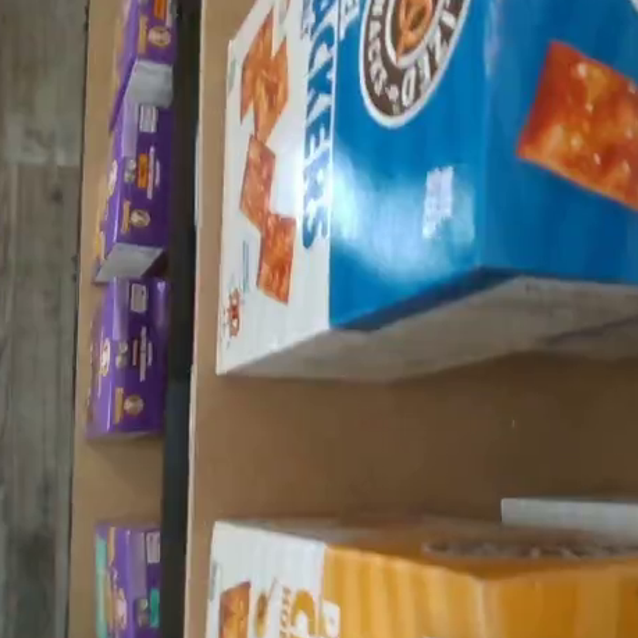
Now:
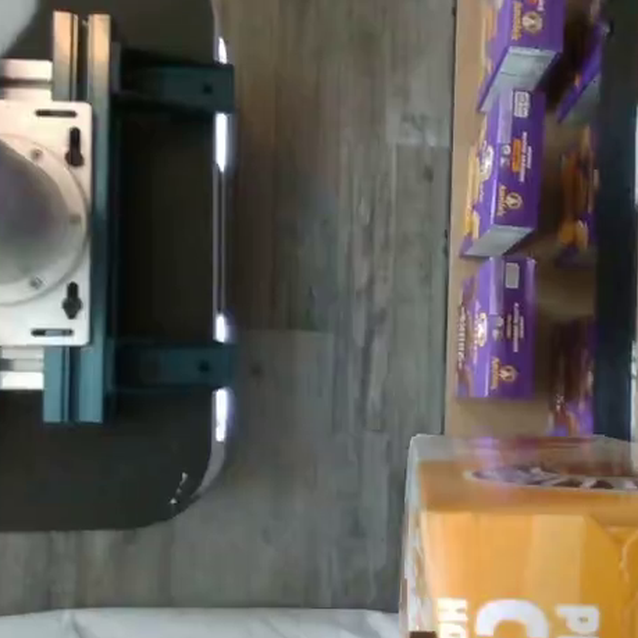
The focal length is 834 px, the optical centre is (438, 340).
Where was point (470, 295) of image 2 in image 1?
[98, 324]
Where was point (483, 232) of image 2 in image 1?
[108, 252]
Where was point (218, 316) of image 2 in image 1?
out of view
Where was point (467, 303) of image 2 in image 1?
[95, 333]
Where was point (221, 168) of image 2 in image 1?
out of view
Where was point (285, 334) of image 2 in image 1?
out of view
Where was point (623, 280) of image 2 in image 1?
[187, 262]
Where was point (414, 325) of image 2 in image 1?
[39, 363]
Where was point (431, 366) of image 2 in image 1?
[59, 408]
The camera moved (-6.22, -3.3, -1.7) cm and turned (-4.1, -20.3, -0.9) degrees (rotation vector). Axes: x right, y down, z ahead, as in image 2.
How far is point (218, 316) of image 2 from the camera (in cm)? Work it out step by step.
Same point in image 1: out of view, so can't triangulate
Estimated depth ≈ 74.2 cm
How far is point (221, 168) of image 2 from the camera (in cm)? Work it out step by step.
Same point in image 1: out of view, so can't triangulate
Estimated depth ≈ 75.8 cm
